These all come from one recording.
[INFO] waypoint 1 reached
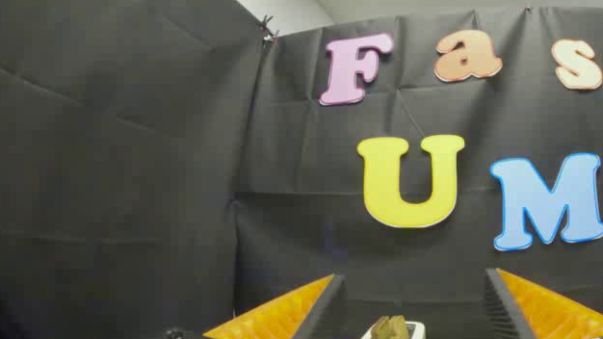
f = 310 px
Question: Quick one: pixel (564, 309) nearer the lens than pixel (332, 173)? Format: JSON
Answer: {"result": true}

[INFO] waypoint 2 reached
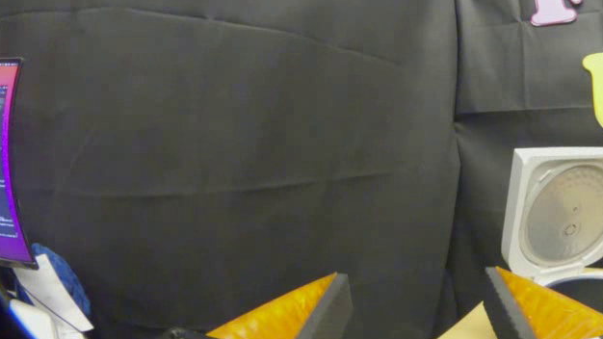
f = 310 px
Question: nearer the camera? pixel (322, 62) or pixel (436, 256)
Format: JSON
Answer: {"result": "pixel (322, 62)"}

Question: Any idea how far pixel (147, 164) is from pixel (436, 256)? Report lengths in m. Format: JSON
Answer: {"result_m": 1.018}

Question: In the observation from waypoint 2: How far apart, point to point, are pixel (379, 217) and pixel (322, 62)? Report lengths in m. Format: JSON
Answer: {"result_m": 0.551}

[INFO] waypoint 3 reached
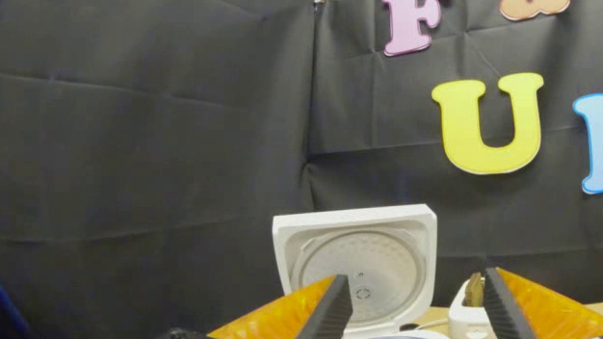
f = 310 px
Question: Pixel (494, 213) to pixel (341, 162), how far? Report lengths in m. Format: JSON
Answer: {"result_m": 0.589}

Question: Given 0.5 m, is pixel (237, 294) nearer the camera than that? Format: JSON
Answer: {"result": false}

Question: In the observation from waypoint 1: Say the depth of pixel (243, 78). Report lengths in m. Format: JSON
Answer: {"result_m": 1.384}

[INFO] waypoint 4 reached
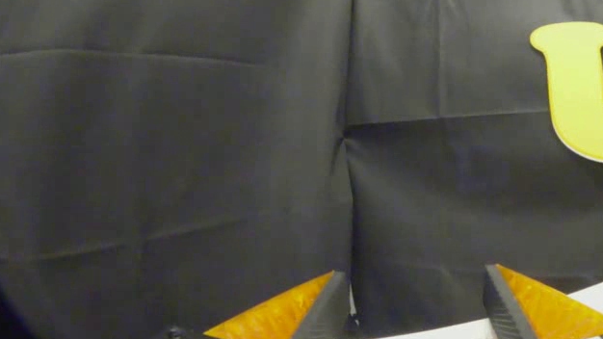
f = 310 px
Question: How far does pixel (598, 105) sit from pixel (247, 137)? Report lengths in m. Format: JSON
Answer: {"result_m": 0.764}

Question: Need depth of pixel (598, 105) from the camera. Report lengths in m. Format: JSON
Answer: {"result_m": 0.357}

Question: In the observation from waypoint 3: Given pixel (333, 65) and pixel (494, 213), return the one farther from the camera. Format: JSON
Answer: {"result": "pixel (333, 65)"}

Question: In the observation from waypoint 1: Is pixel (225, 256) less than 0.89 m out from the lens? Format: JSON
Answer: {"result": false}

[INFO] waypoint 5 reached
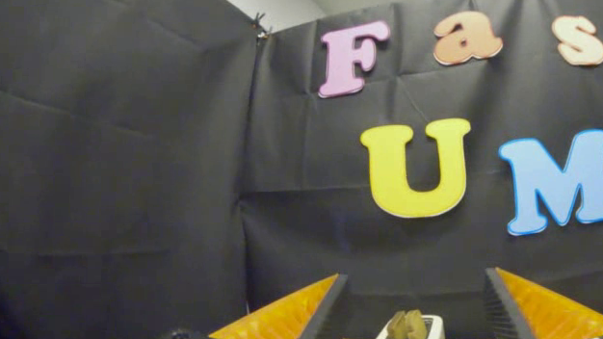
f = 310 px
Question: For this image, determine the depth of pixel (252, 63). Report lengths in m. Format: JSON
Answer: {"result_m": 1.432}

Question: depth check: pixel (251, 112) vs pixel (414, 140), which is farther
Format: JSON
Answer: {"result": "pixel (251, 112)"}

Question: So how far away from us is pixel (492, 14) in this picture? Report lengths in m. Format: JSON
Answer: {"result_m": 0.827}

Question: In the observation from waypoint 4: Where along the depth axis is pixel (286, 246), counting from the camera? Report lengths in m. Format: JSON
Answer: {"result_m": 0.774}

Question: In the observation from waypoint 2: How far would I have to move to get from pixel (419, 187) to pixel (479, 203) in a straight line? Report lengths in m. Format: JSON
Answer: {"result_m": 0.258}

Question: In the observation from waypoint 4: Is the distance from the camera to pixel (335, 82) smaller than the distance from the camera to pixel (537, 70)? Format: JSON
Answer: {"result": false}

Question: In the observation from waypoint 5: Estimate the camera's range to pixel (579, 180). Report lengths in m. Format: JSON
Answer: {"result_m": 0.573}

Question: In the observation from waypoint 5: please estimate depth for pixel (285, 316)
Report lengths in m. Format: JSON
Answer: {"result_m": 0.118}

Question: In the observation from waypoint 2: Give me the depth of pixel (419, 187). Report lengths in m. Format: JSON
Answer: {"result_m": 1.003}

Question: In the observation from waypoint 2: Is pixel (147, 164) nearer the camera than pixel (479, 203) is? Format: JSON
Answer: {"result": true}

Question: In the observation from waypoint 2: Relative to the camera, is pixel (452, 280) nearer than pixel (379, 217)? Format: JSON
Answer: {"result": false}

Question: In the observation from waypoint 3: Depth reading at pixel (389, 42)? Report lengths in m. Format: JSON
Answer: {"result_m": 1.075}

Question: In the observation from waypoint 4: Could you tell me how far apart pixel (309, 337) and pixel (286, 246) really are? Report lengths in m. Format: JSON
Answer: {"result_m": 0.693}

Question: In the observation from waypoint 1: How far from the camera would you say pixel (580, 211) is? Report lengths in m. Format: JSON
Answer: {"result_m": 0.581}

